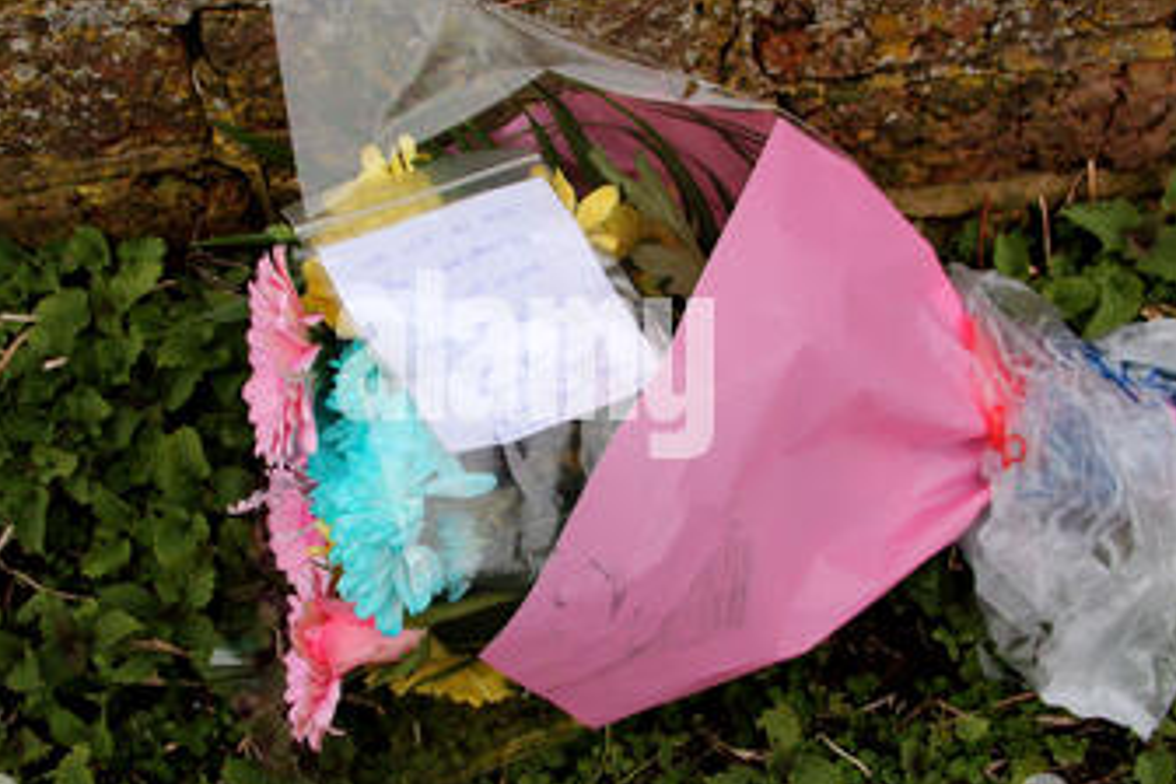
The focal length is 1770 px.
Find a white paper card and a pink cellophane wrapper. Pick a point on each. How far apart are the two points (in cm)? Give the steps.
White paper card: at (491, 316), depth ≈ 69.2 cm
Pink cellophane wrapper: at (771, 463), depth ≈ 70.2 cm
Offset in the image plane ≈ 12.5 cm
Depth offset = 70.2 - 69.2 = 1.0 cm
Total distance = √(offset in the image plane² + depth offset²) = √(12.5² + 1.0²) = 12.5 cm
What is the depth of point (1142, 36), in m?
0.938
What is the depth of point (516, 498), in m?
0.708
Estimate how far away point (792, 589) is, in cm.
73.9
